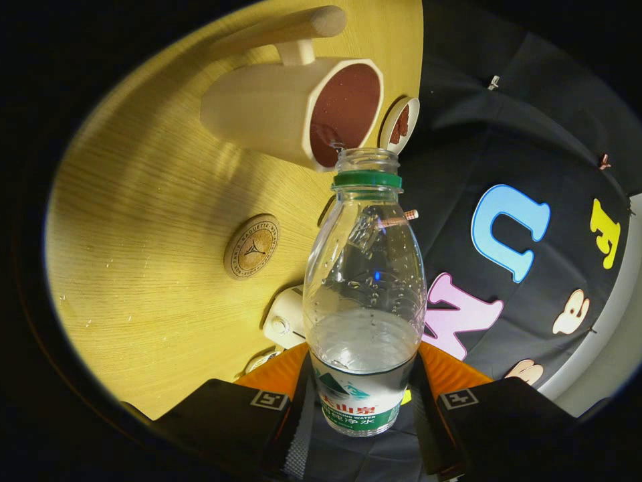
How far does the spot at (401,383) lie from the point of view of this shot? In cm, please.
Its depth is about 8.6cm.
Estimate the distance that separates the spot at (235,286) and the spot at (345,306). In cm, please.
Roughly 21.7cm in a straight line.
Estimate depth: the spot at (345,306). In cm, please.
Close to 8.5cm.
Depth to the spot at (388,412), please. In cm, please.
8.9cm from the camera.
Okay, the spot at (420,184) versus the spot at (235,286): which one's closer to the camera?
The spot at (235,286) is closer to the camera.
What's the camera depth reading for the spot at (243,292)? In cm, please.
It's 27.9cm away.
For the log: distance between the spot at (218,368) and the spot at (420,184)? In cm, please.
Straight line: 74.1cm.
